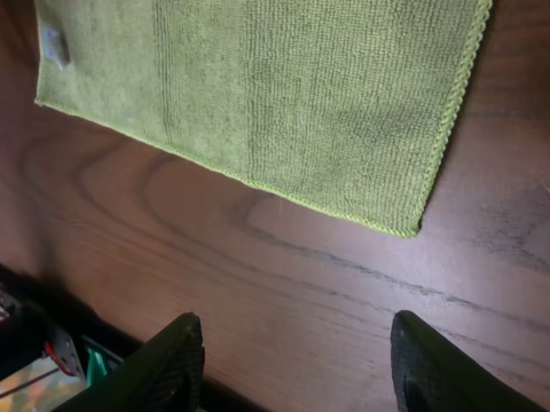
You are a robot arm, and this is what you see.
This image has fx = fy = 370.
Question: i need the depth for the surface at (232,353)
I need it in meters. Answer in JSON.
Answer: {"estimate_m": 0.275}

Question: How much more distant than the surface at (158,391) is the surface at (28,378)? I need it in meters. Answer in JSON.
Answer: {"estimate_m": 0.372}

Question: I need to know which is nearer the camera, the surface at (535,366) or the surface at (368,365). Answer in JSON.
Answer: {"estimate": "surface at (535,366)"}

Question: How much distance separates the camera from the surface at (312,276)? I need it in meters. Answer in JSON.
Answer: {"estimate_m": 0.202}

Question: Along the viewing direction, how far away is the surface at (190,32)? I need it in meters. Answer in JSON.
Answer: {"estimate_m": 0.196}

